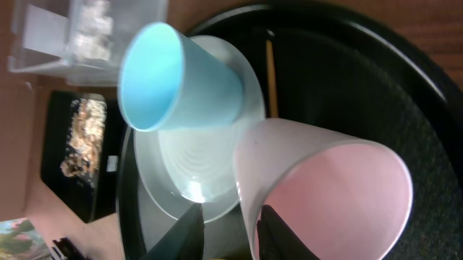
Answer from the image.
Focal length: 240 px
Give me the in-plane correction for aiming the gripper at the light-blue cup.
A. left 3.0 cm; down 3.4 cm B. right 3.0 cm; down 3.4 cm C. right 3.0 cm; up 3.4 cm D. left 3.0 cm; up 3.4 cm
D

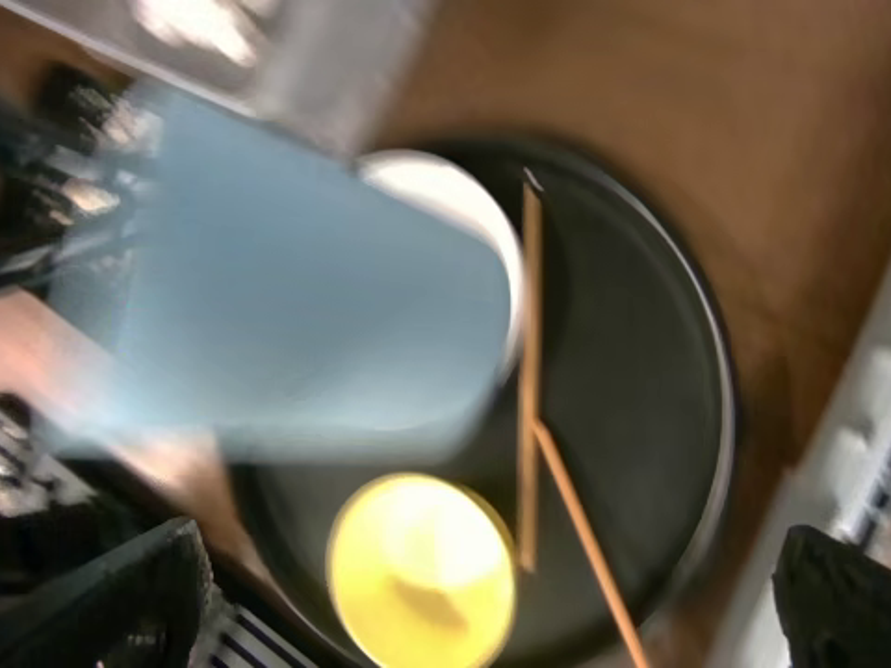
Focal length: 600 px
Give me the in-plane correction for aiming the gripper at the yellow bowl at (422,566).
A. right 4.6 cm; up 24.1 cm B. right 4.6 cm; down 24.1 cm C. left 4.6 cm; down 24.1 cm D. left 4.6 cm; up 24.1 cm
C

